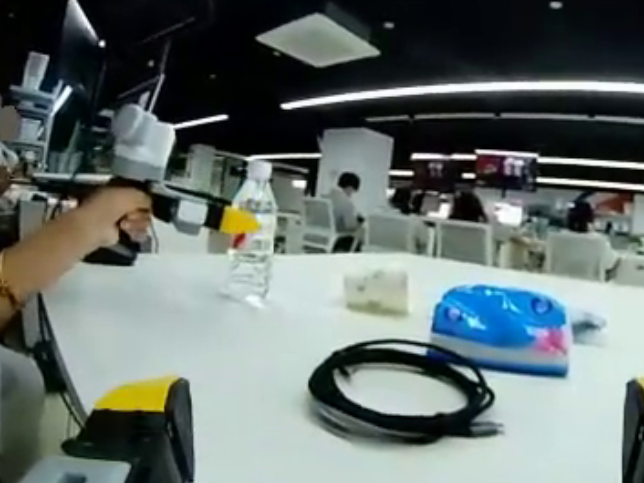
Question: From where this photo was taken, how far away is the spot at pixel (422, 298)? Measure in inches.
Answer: 25

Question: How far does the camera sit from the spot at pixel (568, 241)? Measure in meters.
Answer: 2.42

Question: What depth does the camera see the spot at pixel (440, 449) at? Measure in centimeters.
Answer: 19

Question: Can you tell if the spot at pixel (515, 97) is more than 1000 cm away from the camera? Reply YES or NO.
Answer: NO

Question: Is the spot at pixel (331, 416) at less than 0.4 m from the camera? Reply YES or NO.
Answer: YES

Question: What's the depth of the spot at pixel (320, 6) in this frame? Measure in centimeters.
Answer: 310

